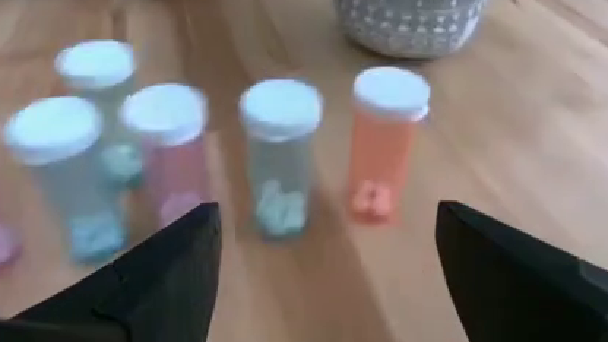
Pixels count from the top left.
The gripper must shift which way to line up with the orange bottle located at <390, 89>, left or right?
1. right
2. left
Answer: 1. right
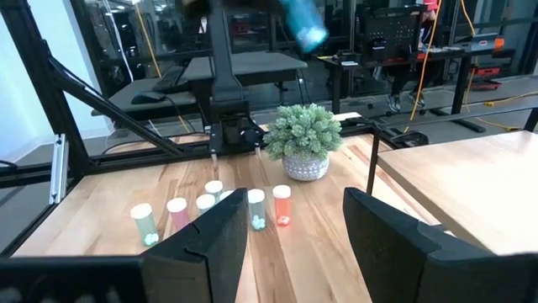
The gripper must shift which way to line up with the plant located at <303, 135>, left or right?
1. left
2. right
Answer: 2. right
